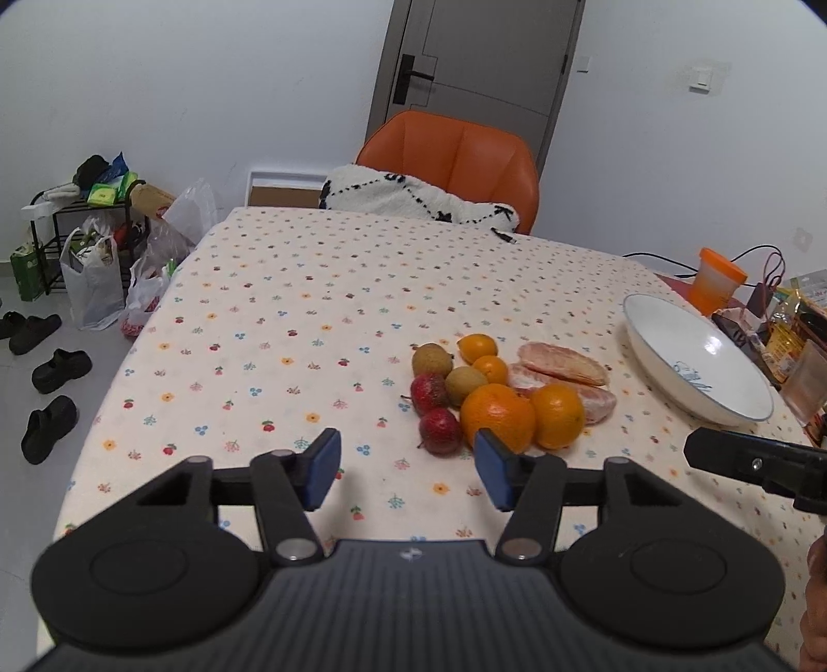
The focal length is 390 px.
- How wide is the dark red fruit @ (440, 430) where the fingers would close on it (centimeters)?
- about 2.1 centimeters
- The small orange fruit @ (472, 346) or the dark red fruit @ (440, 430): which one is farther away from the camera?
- the small orange fruit
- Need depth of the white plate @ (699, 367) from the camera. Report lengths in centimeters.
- about 34.8 centimeters
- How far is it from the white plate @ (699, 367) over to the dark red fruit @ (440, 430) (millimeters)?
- about 347 millimeters
